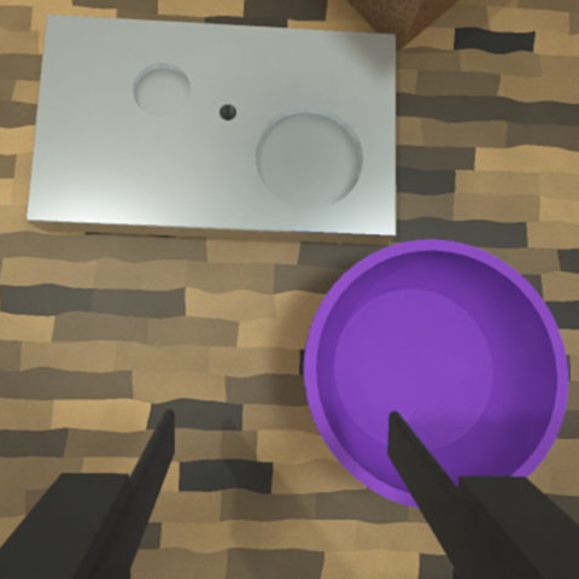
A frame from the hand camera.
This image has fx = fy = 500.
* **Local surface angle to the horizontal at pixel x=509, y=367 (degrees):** 51
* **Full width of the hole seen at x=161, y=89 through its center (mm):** 23
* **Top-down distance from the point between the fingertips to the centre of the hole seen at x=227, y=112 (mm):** 120
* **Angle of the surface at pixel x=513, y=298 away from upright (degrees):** 10
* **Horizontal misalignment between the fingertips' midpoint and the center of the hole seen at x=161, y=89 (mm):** 135
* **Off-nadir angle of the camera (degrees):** 9
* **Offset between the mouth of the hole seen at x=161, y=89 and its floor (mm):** 4
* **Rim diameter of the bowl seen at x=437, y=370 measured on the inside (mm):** 83
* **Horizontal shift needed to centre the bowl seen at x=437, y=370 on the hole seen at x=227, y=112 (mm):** 123
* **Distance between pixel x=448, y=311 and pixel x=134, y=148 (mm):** 138
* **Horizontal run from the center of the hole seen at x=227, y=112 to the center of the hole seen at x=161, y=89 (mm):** 28
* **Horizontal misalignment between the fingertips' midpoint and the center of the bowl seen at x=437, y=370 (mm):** 57
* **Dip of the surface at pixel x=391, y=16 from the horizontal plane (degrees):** 90
